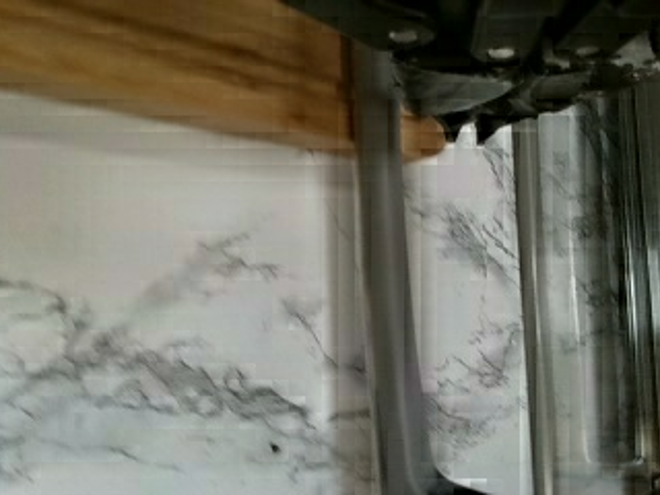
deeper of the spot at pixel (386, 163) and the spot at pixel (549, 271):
the spot at pixel (549, 271)
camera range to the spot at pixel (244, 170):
23.2cm
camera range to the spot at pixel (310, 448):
23.9cm
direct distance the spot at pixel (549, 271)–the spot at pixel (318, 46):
17.9cm
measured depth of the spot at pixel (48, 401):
18.9cm
